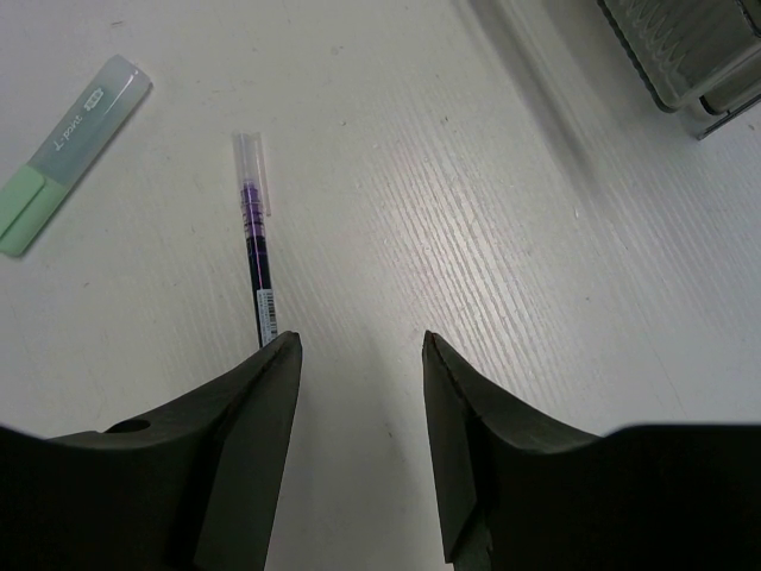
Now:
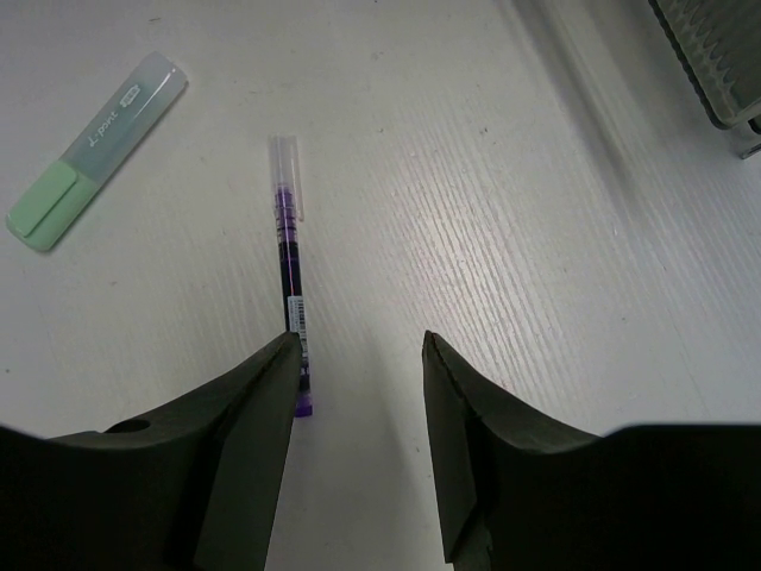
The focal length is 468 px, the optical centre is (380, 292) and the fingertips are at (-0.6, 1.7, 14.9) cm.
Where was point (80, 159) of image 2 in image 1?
[47, 164]
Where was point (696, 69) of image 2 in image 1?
[639, 54]
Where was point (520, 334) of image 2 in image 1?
[486, 318]
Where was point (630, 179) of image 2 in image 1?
[589, 162]
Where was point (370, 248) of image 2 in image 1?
[337, 239]
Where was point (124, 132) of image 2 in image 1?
[90, 135]
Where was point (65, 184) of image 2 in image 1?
[34, 189]
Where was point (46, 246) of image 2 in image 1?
[18, 251]
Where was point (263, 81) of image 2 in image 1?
[225, 79]
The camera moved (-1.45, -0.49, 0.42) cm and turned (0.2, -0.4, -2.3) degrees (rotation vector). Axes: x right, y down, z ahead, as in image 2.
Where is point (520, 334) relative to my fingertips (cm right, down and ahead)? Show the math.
Match in image 1: (486, 318)
Lens distortion: small
Corrected for the turn = (486, 318) rotated by (-0.2, 0.4, 2.3) degrees = (488, 324)
Disparity in x = 488 - 520 = -32 px
Pixels from centre = 488 - 380 = 108 px
Depth = (focal length × move right - pixels from centre × move ahead) / disparity = (468 × (-1.45) - 108 × 0.42) / (-32) = (-678.6 - 45.36) / (-32) = -723.96 / (-32) = 22.6 cm
Right of the camera = (x - centre x) × depth / focal length = (520 - 380) × 22.6 / 468 = 6.8 cm
Down from the camera = (y - centre y) × depth / focal length = (334 - 292) × 22.6 / 468 = 2.0 cm
Offset = (right, down, depth) - fingertips = (6.8, 2.0, 22.6) - (-0.6, 1.7, 14.9) = (7.4, 0.3, 7.7) cm
Would closing now pinch that exact spot? no
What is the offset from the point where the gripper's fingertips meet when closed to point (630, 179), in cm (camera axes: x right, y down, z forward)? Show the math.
Match in image 1: (589, 162)
Lens distortion: small
Corrected for the turn = (589, 162) rotated by (-0.2, 0.4, 2.3) degrees = (598, 172)
Disparity in x = 598 - 630 = -32 px
Pixels from centre = 598 - 380 = 218 px
Depth = (focal length × move right - pixels from centre × move ahead) / disparity = (468 × (-1.45) - 218 × 0.42) / (-32) = (-678.6 - 91.56) / (-32) = -770.16 / (-32) = 24.1 cm
Right of the camera = (x - centre x) × depth / focal length = (630 - 380) × 24.1 / 468 = 12.9 cm
Down from the camera = (y - centre y) × depth / focal length = (179 - 292) × 24.1 / 468 = -5.8 cm
Offset = (right, down, depth) - fingertips = (12.9, -5.8, 24.1) - (-0.6, 1.7, 14.9) = (13.5, -7.5, 9.2) cm
Would closing now pinch that exact spot? no
